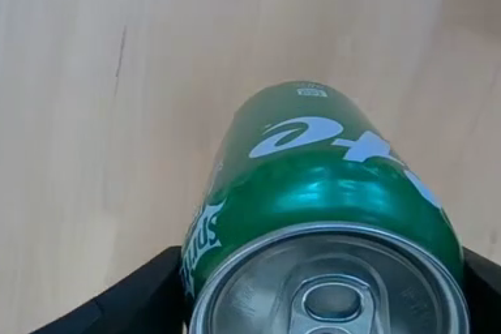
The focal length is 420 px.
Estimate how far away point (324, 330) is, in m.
0.082
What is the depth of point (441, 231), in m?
0.079
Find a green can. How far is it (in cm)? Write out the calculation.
Position in the image: (322, 294)
Edges: (183, 251), (461, 251)
Size in pixels = 461 - 183 = 278 px
Physical size ≈ 5.5 cm
Distance from the camera = focal length · physical size / size in pixels = 420 · 5.5 / 278 = 8.3 cm
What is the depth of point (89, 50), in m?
0.230
